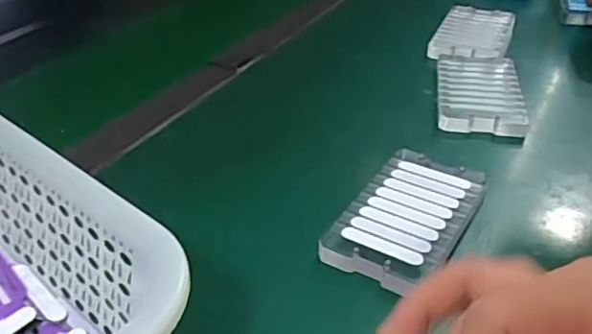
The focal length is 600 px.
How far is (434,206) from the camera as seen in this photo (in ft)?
1.227

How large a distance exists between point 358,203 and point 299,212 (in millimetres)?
44

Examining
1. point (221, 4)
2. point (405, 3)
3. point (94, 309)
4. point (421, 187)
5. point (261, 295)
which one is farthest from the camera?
point (221, 4)

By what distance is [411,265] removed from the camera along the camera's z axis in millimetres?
335

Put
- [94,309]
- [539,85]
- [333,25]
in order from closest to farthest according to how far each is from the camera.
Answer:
1. [94,309]
2. [539,85]
3. [333,25]

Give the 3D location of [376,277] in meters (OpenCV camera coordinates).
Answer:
(0.046, 0.063, 0.336)

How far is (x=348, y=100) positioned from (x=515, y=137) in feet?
0.454

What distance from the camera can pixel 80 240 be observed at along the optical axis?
0.287 m

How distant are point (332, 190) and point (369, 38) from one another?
0.223m

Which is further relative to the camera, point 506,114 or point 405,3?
point 405,3

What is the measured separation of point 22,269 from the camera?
1.083 feet

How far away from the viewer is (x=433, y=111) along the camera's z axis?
0.494 metres

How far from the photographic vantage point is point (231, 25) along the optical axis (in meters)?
1.397

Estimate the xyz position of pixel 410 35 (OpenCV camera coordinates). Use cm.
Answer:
(11.5, -13.3, 60.0)

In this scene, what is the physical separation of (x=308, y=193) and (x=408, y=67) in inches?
8.05

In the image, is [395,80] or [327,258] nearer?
[327,258]

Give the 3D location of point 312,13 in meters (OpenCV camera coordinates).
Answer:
(0.019, -0.174, 0.676)

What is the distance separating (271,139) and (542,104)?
22.4 cm

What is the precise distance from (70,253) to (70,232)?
14 mm

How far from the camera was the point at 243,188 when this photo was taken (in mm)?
420

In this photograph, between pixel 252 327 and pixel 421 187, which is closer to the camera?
pixel 252 327

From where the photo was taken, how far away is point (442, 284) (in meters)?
0.227

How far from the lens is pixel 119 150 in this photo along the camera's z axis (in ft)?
1.482
